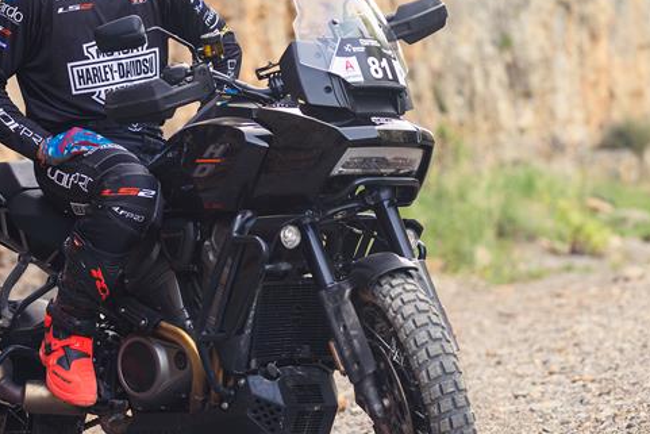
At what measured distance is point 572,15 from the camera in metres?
26.1

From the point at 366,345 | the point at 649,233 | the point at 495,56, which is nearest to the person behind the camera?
the point at 366,345

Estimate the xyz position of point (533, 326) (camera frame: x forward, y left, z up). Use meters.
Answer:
(11.29, -1.58, -0.83)

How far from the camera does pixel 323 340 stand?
5.01m

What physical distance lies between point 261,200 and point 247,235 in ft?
0.43

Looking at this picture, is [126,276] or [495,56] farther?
[495,56]

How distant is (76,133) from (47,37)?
0.45m

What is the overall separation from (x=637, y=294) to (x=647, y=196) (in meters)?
12.2

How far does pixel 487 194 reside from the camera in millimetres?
19562

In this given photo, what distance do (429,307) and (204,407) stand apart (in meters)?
0.91

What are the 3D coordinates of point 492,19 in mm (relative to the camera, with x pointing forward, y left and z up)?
(24764, -2797, 3297)

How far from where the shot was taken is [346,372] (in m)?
4.71

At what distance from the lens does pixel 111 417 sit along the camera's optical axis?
5277mm

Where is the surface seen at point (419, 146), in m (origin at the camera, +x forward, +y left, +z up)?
(4.89, -0.31, 0.23)

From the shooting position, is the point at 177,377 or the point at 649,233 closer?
the point at 177,377

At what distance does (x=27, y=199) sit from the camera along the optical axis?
5.45m

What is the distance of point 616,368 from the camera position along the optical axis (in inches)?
325

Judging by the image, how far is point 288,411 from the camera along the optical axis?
15.9 feet

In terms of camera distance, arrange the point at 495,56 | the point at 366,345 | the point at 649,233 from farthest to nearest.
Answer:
the point at 495,56, the point at 649,233, the point at 366,345

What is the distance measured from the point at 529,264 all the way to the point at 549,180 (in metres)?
5.11

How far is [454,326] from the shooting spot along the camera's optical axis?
11.6 metres

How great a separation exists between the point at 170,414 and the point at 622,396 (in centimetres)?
285
